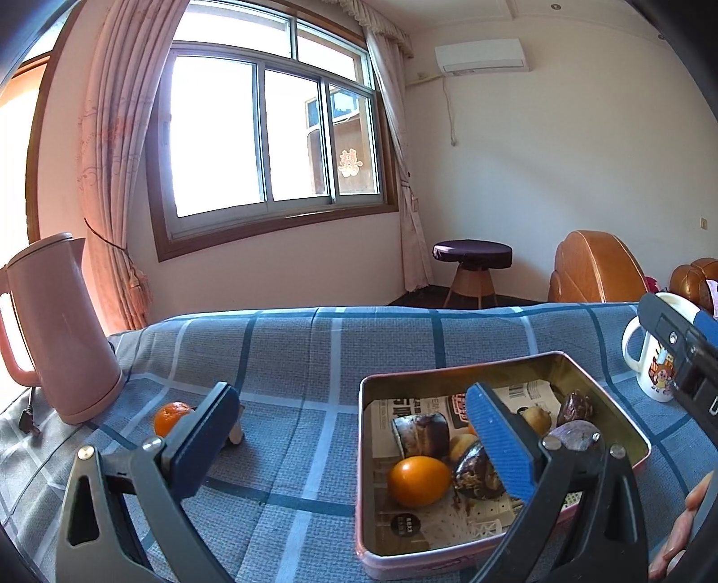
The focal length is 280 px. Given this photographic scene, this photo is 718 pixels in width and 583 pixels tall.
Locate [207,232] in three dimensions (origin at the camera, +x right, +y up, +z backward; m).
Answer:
(-0.614, 0.320, -1.034)

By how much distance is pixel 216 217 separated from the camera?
110.3 cm

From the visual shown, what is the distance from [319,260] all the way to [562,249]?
158.1cm

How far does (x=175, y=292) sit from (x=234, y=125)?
0.88m

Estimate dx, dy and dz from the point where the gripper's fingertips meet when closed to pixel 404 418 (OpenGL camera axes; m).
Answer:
(0.038, -0.044, -0.049)

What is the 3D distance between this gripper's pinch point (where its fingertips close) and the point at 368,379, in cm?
8.8

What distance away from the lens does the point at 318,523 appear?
0.453 ft

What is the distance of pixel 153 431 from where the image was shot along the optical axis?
0.21m

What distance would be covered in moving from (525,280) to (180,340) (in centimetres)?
245.8

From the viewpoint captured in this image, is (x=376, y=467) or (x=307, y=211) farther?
(x=307, y=211)

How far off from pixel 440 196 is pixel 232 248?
1.87 meters

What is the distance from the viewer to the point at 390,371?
263 millimetres

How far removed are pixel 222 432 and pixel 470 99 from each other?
8.710 ft

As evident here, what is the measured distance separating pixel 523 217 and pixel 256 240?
2020 mm

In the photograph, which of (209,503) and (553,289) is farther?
(553,289)

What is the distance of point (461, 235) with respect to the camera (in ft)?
7.39

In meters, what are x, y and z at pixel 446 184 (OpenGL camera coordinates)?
(0.848, 1.084, -2.153)

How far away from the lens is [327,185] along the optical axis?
5.485 feet

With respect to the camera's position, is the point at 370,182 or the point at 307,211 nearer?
the point at 307,211

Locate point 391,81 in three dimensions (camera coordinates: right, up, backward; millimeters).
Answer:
(330, 1813, -1634)

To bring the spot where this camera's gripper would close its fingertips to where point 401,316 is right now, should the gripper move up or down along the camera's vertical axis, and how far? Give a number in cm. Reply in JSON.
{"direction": "up", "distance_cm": 2.5}

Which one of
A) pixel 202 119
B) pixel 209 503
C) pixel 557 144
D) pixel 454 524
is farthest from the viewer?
pixel 557 144

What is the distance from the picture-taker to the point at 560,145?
1.40 m

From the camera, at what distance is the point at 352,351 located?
276 millimetres

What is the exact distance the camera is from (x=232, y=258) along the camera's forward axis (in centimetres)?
115.1

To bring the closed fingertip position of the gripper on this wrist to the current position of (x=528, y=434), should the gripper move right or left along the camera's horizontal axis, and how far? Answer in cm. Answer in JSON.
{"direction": "right", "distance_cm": 5.8}

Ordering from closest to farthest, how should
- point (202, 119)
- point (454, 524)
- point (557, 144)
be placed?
point (454, 524) → point (202, 119) → point (557, 144)
